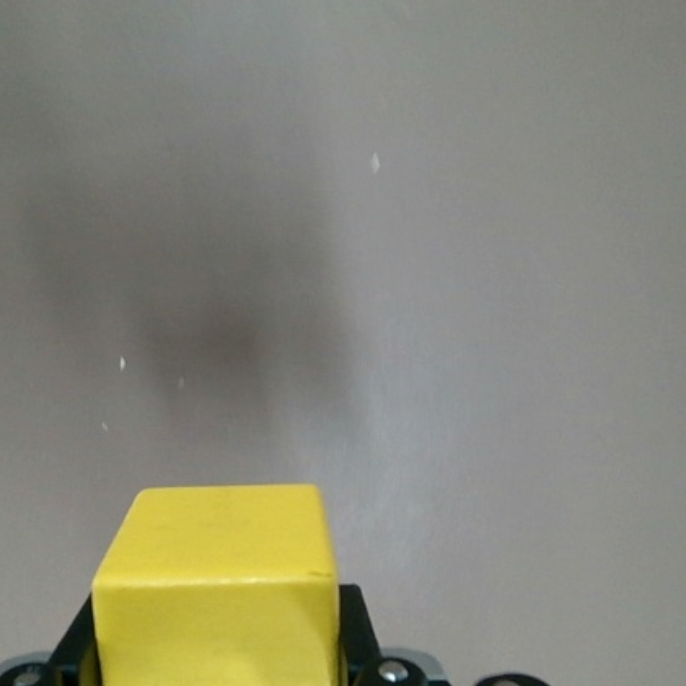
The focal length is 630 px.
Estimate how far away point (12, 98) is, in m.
0.33
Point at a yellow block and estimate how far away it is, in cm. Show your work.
Location: (215, 582)
Endpoints: (97, 632), (336, 628)
Apparent size = √((336 - 97)² + (632 - 628)²) = 239 px
Actual size ≈ 5.0 cm
Distance = focal length · actual size / apparent size = 630 · 5.0 / 239 = 13.2 cm
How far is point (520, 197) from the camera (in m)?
0.33
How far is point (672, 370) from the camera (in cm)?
32.9
